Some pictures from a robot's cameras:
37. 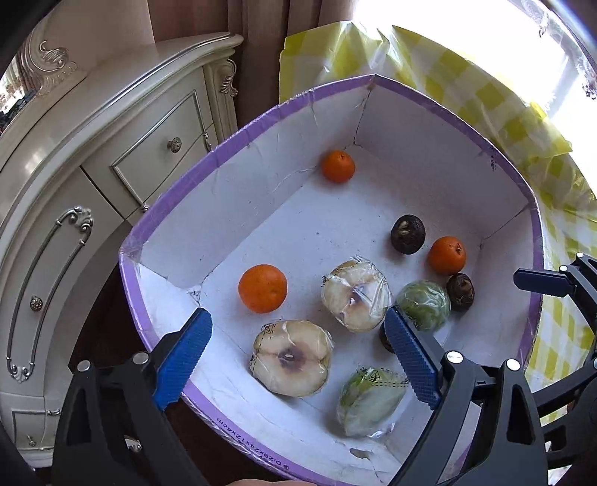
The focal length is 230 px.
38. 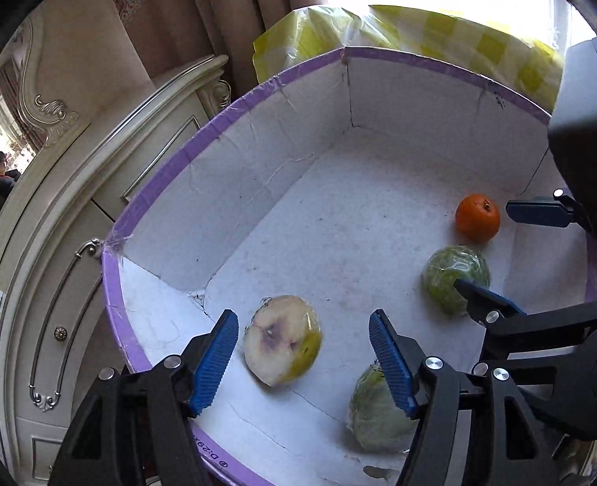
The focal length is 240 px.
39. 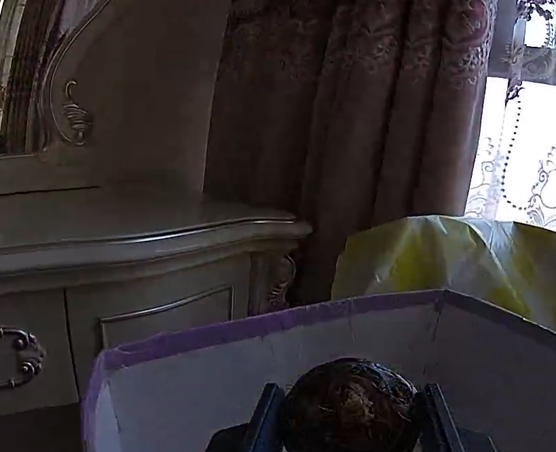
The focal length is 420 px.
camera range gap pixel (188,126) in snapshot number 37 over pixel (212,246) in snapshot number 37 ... 6.5 inches
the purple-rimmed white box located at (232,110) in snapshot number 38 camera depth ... 6.6 inches
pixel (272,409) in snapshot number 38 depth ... 4.8 inches
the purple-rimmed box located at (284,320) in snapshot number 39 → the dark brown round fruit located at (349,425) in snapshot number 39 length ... 7.5 inches
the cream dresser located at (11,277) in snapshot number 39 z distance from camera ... 14.5 inches
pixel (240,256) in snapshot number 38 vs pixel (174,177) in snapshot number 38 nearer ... pixel (174,177) in snapshot number 38
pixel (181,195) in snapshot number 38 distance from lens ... 6.3 inches
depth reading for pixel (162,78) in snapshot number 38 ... 15.9 inches
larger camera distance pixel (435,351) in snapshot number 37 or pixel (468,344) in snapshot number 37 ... pixel (468,344) in snapshot number 37
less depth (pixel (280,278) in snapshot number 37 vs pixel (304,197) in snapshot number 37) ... pixel (280,278) in snapshot number 37
